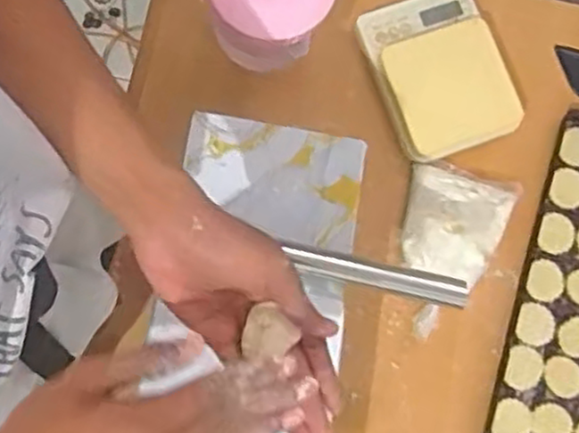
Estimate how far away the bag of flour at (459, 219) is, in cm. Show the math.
Endpoints: (466, 173), (434, 275)
Actual size ~ 11.0 cm
Apparent size = sqrt((466 - 434)**2 + (275 - 173)**2) = 107 px
Focal length ~ 710 px
Distance = focal length * actual size / apparent size = 710 * 11.0 / 107 = 73.0 cm
